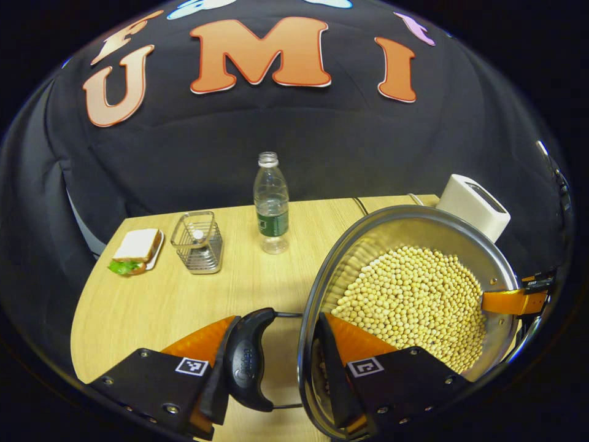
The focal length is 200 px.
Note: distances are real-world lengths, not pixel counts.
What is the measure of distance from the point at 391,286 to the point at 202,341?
169 millimetres

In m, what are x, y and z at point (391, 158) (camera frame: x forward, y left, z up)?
(0.541, -0.311, 0.222)

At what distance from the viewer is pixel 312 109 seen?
41.7 cm

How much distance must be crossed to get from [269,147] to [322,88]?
0.759ft

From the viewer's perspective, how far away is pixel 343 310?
0.486 ft

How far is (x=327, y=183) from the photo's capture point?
57.5 centimetres

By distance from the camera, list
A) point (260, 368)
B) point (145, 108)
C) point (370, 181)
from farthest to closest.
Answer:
point (370, 181), point (145, 108), point (260, 368)

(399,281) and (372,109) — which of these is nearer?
(399,281)

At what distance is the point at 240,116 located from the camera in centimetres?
40.6

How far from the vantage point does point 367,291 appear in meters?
0.162

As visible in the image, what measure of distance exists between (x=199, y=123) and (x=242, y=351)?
52.0 cm

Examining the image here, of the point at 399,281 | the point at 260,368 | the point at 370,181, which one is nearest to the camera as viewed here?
the point at 260,368

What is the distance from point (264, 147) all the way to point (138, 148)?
36.7 cm

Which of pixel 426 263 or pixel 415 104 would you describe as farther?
pixel 415 104

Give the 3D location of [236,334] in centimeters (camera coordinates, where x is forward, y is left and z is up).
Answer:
(9.6, 3.3, -7.8)

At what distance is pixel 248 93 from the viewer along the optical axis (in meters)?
0.365

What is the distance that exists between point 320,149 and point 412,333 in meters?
0.504

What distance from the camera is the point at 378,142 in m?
0.500

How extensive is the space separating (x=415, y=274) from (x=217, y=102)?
53.3cm

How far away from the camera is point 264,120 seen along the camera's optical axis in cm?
42.3

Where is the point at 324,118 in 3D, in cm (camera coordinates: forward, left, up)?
(43.8, -8.5, 29.7)

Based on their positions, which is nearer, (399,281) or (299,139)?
(399,281)

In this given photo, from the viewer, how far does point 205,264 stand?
32.7 centimetres
